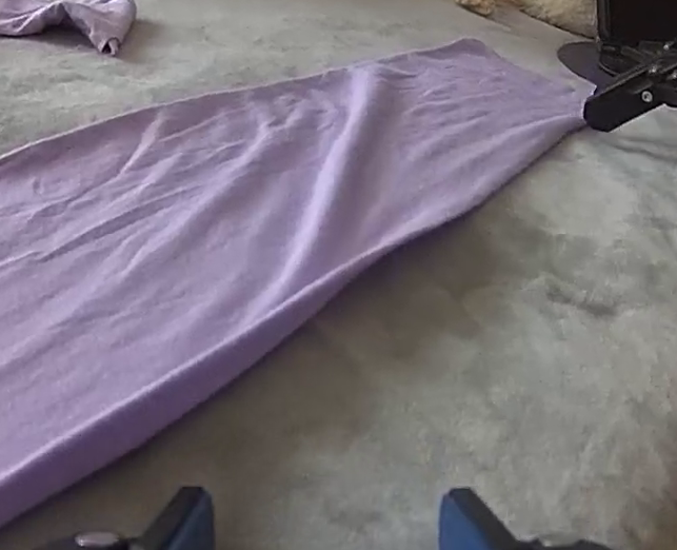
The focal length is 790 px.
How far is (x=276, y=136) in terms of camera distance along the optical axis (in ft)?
0.992

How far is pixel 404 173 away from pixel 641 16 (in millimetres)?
228

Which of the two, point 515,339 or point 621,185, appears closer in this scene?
point 515,339

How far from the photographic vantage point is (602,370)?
0.230 meters

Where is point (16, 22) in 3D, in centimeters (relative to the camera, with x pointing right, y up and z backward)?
(-16.3, 13.0, -36.4)

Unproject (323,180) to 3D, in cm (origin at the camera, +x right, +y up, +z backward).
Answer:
(-0.5, 3.3, -27.9)

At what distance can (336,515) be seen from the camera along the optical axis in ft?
0.560

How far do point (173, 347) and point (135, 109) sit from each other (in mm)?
139

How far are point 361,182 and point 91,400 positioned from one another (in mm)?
140

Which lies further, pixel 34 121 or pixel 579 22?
pixel 579 22

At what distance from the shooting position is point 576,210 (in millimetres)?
306

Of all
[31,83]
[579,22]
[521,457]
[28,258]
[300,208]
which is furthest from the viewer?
[579,22]

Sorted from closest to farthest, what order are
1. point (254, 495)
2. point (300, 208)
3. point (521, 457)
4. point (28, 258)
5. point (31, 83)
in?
point (254, 495) → point (521, 457) → point (28, 258) → point (300, 208) → point (31, 83)

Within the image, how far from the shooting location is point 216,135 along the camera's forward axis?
29.8cm

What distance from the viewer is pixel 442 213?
0.275 meters

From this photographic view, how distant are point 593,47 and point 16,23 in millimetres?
376

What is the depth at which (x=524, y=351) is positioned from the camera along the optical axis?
23.1cm

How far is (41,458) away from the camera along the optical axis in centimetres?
15.8

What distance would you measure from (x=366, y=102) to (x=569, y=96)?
0.426 ft

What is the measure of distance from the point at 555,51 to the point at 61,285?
38.4 cm

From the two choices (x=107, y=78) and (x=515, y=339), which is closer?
(x=515, y=339)

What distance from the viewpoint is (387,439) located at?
0.192 metres

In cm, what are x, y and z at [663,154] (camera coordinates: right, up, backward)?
(16.1, 6.1, -36.4)
